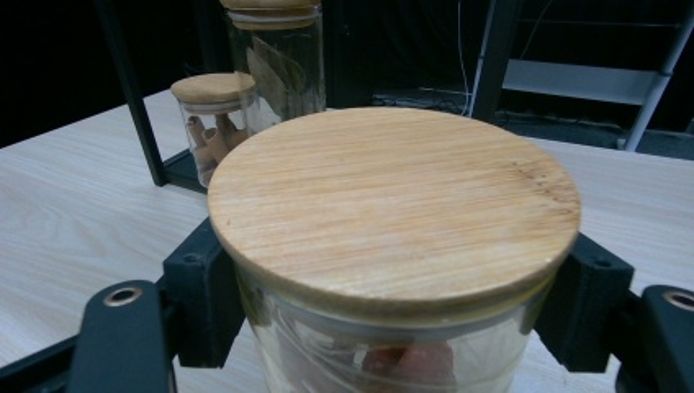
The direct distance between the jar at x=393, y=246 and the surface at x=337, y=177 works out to 0.9 inches.
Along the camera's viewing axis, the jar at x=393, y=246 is 2.3 inches out.
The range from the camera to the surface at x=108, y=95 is 49.3 inches.
